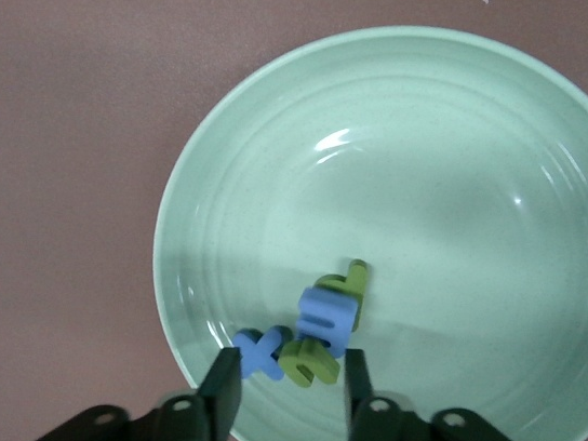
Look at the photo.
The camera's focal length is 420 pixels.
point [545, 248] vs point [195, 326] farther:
Point [195, 326].
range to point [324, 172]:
0.181 m.
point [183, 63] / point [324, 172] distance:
0.080 m.
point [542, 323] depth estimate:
0.174 m.
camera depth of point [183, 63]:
0.190 m.
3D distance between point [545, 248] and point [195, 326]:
0.156 m.
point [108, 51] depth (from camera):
0.196 m.
